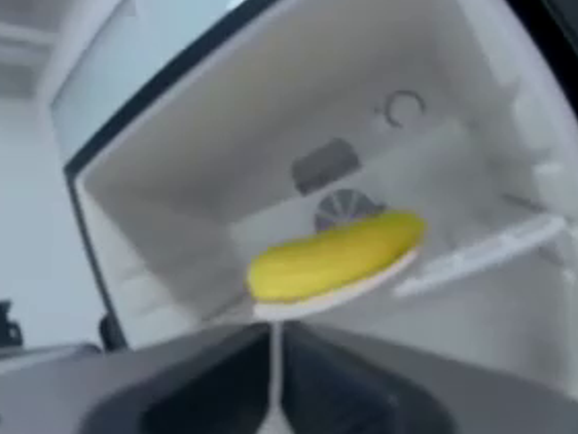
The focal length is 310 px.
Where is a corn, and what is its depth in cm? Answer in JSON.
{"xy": [334, 258], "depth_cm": 22.8}
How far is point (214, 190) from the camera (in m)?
0.433
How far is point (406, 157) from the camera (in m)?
0.328
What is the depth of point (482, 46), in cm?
14.8
